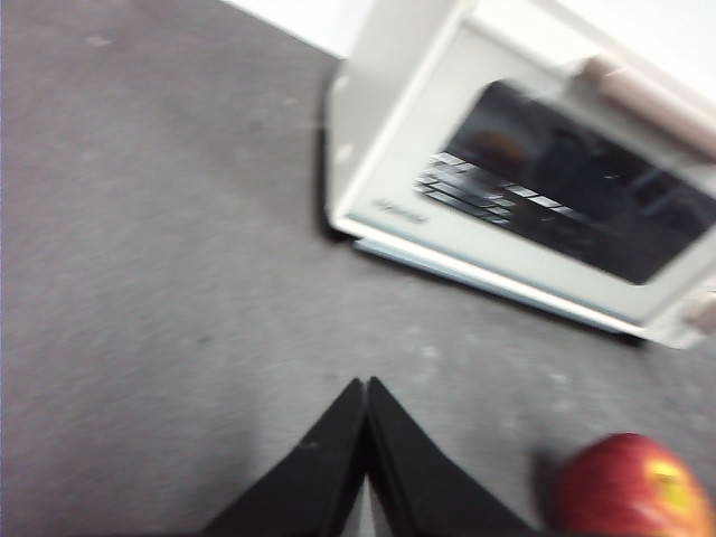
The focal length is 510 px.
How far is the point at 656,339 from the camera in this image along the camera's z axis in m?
0.467

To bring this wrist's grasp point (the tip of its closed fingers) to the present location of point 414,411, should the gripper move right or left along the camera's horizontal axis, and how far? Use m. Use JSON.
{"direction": "right", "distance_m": 0.028}

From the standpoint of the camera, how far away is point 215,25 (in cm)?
57.9

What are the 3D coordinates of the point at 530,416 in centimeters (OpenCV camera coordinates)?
(11.3, 10.2, 35.2)

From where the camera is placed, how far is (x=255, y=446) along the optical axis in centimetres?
24.3

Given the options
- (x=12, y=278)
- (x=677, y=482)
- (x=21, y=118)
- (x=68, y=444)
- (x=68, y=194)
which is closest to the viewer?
(x=68, y=444)

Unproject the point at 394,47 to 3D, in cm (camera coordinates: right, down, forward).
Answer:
(1.8, -14.5, 33.4)

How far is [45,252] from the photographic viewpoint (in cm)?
26.3

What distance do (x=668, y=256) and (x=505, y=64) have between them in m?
0.224

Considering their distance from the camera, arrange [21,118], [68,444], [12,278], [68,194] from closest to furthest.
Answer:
[68,444]
[12,278]
[68,194]
[21,118]

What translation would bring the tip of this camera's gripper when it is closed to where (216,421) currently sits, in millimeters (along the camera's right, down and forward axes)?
(-72, 43, 119)

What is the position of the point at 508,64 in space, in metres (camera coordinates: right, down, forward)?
(0.079, -0.115, 0.285)

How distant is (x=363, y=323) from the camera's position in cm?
33.8

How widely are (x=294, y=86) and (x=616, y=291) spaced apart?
1.269 ft

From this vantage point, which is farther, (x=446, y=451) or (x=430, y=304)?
(x=430, y=304)

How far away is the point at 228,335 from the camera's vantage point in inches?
11.06

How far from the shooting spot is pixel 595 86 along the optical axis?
0.968 ft

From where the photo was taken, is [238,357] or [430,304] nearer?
[238,357]

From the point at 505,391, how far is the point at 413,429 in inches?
11.28

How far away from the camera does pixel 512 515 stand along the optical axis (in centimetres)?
6.7

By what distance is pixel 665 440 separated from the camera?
16.24 inches

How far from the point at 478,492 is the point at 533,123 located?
28.3 centimetres

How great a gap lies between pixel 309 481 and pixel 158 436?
0.566 ft

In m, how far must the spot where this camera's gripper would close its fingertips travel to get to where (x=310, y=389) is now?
0.165

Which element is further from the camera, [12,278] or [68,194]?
[68,194]

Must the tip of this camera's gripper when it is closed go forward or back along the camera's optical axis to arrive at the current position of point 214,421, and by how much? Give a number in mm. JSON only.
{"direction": "forward", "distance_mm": 119}

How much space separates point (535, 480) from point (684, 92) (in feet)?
0.813
